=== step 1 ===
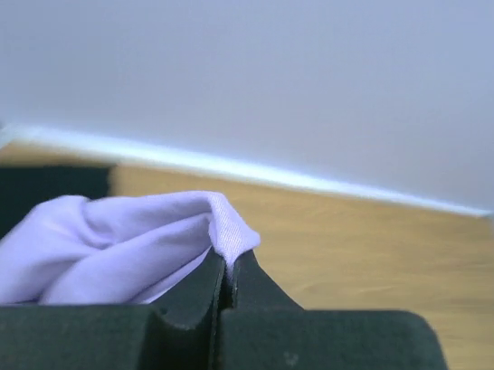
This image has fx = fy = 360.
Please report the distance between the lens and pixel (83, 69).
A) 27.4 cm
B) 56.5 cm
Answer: B
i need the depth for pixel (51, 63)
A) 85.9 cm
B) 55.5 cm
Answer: B
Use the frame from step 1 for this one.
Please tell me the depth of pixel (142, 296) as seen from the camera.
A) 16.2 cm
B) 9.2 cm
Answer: A
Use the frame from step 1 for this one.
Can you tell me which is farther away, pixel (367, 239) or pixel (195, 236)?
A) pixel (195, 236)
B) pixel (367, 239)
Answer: B
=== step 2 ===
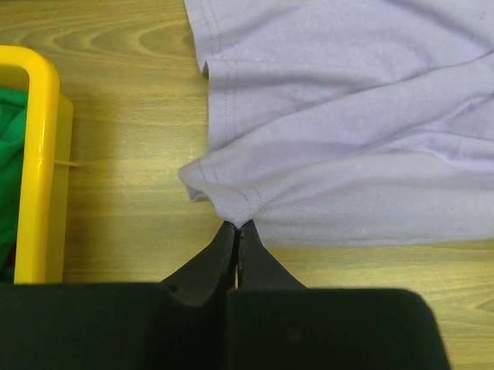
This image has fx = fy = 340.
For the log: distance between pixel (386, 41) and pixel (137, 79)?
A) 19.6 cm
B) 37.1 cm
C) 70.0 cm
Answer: A
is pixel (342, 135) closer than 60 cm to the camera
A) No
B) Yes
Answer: B
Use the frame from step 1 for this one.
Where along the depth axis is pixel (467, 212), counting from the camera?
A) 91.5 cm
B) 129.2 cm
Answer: A
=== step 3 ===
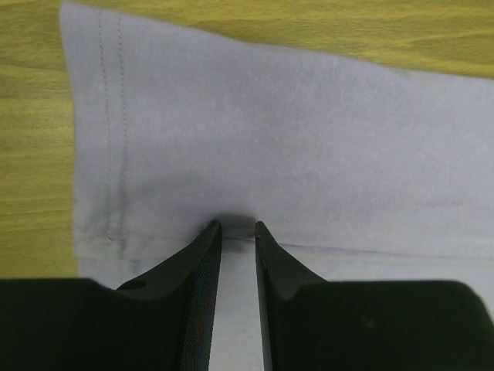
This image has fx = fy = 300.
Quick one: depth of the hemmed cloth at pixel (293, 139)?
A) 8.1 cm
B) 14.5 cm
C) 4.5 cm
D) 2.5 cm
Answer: B
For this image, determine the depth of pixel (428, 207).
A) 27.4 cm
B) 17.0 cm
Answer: B
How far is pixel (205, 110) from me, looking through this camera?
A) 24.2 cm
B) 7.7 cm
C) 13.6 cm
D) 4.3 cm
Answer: C
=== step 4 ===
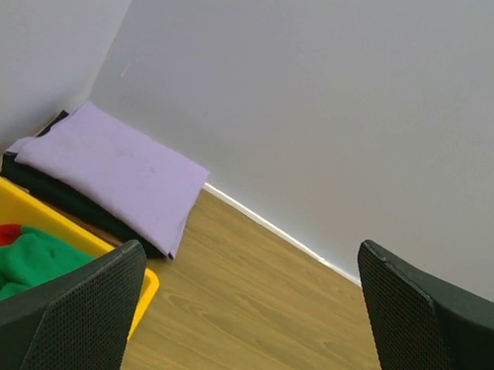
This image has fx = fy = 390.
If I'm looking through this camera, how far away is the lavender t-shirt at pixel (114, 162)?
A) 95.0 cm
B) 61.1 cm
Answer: B
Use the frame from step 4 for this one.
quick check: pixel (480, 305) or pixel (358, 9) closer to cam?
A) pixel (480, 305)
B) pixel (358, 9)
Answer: A
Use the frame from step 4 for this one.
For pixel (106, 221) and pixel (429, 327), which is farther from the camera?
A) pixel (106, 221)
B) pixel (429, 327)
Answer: A
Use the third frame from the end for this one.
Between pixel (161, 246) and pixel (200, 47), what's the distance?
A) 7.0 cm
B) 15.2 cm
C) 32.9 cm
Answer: B
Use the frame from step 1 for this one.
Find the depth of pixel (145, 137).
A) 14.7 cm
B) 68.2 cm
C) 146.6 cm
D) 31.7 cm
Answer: B
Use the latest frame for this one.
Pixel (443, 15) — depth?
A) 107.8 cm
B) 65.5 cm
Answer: B
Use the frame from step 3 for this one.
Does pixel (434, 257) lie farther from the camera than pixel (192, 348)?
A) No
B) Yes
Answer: B
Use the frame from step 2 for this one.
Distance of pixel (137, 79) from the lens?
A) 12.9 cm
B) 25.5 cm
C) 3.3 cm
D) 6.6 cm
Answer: B
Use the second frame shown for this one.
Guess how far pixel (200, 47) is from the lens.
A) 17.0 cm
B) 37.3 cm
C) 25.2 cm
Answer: C
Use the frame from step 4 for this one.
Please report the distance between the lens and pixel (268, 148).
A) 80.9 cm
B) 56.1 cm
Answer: A
